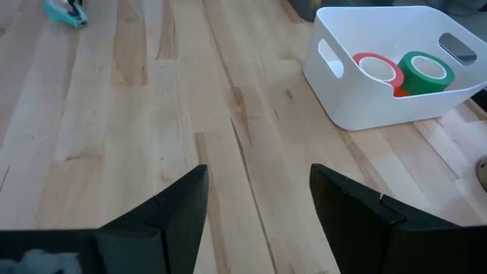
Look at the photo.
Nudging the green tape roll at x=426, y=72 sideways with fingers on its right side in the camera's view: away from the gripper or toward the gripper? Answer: Toward the gripper.
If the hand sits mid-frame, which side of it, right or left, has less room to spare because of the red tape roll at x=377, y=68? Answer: Right.
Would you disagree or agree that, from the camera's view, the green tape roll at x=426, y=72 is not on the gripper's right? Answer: Disagree.
